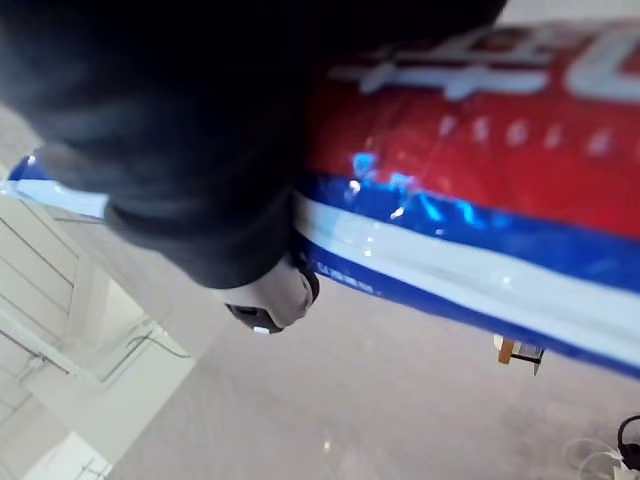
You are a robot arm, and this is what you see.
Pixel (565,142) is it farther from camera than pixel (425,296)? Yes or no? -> No.
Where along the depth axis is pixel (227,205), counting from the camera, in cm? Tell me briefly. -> Estimated at 7 cm.
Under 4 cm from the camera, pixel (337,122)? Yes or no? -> No.
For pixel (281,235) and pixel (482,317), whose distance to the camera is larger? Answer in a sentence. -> The farther one is pixel (281,235).
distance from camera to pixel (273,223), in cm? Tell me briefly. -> 8 cm from the camera.
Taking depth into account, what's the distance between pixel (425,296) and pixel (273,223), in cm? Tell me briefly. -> About 4 cm, straight-line.
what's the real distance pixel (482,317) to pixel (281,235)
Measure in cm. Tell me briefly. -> Best guess: 5 cm.
